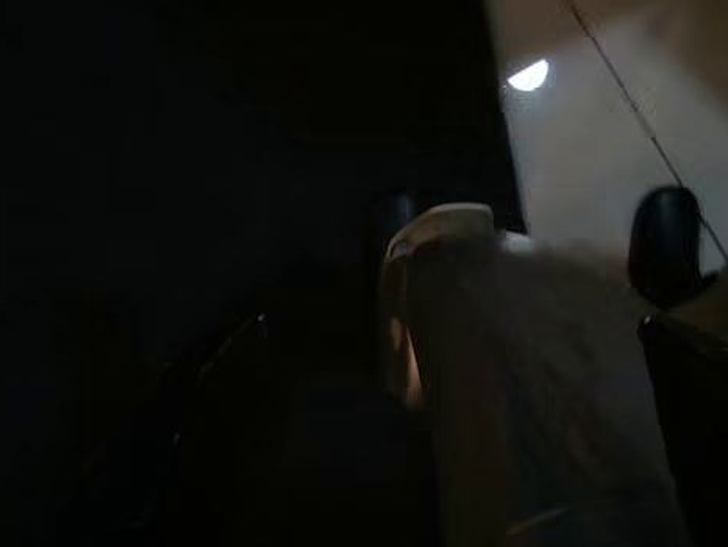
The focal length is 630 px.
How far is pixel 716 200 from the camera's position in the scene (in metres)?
0.62

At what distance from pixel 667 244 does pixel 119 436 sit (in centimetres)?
61.9

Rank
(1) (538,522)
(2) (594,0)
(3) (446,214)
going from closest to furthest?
(1) (538,522) → (3) (446,214) → (2) (594,0)

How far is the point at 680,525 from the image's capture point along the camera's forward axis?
94 mm

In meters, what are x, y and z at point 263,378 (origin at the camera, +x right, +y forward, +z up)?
(-0.017, 0.107, -0.018)

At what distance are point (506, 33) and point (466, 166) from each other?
0.455 ft

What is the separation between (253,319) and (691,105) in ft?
2.12

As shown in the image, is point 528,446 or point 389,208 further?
point 389,208

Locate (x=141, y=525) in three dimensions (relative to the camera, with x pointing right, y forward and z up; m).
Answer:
(-0.023, 0.067, -0.026)

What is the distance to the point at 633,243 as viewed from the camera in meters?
0.62

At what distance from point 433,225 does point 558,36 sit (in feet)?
1.20

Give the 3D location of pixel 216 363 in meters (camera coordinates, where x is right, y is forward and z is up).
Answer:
(-0.021, 0.090, -0.013)

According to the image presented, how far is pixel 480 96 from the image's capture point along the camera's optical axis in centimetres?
62.1

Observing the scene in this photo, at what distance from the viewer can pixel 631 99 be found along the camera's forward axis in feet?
2.02

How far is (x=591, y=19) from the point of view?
2.008 feet

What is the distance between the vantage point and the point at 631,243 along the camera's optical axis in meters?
0.62

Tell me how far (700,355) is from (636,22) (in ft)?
2.07

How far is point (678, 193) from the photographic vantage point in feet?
2.00

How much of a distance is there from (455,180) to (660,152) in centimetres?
21.4

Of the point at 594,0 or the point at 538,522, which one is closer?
the point at 538,522

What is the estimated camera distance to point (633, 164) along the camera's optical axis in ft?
2.04

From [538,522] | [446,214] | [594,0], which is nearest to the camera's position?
[538,522]

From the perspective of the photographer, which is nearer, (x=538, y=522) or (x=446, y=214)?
(x=538, y=522)
